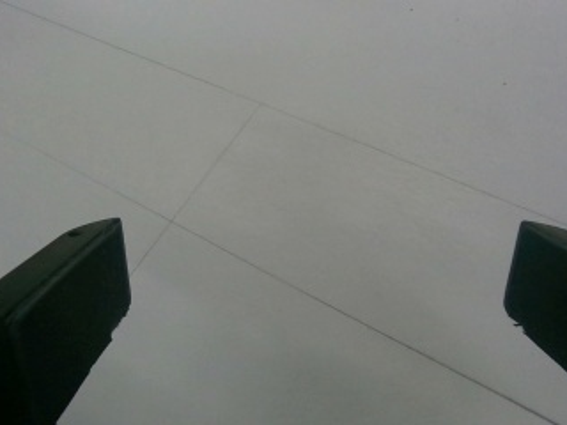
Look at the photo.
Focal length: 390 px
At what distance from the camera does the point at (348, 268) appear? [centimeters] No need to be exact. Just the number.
19
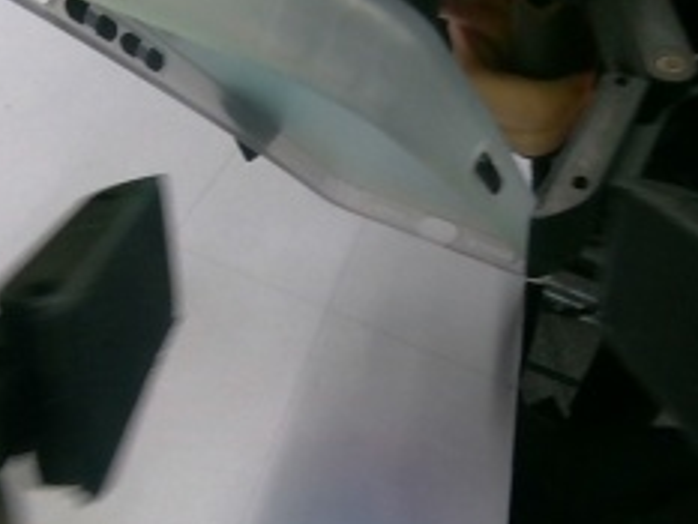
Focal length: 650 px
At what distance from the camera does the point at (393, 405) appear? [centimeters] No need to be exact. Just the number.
31
